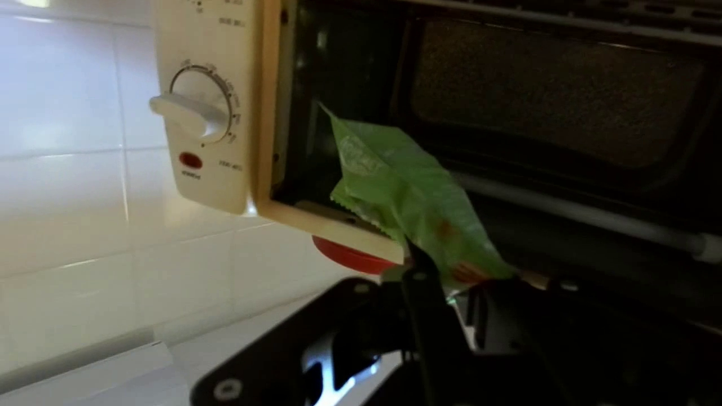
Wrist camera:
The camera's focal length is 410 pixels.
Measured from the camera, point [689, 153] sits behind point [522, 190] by 59 millimetres.
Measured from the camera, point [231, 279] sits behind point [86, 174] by 159 millimetres.
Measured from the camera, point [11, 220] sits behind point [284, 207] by 114 millimetres.
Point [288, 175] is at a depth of 275 millimetres.
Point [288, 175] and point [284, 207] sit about 34 millimetres from each other.
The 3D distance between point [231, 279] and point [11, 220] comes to 242 millimetres.
